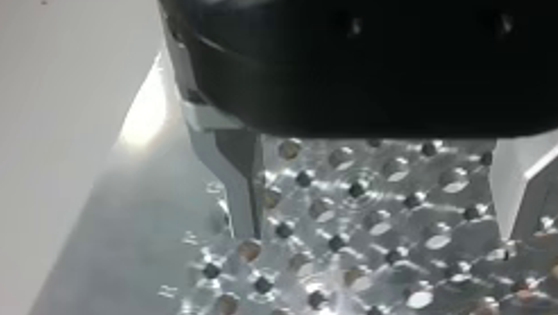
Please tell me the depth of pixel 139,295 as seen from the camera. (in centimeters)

~23.7 cm.

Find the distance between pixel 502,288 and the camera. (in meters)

~0.199 m.

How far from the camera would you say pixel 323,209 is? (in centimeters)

~23.1 cm.

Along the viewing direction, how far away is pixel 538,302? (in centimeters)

~19.3 cm.

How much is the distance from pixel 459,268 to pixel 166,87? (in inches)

~5.4 in.

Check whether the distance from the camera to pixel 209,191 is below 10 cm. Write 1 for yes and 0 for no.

0

